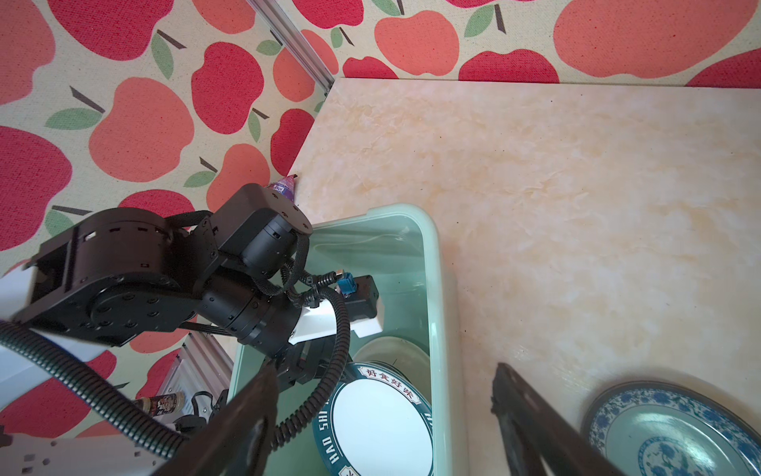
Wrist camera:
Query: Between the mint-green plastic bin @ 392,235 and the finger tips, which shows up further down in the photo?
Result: the finger tips
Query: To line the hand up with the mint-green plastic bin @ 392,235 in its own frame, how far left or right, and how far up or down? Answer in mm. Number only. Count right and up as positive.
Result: 11, -64
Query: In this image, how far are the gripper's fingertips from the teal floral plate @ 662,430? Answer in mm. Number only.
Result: 368
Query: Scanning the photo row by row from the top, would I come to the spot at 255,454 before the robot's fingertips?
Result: no
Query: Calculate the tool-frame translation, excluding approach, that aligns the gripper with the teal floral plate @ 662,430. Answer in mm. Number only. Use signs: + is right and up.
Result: 288, -208
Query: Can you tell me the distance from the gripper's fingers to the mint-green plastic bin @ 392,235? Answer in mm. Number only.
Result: 238
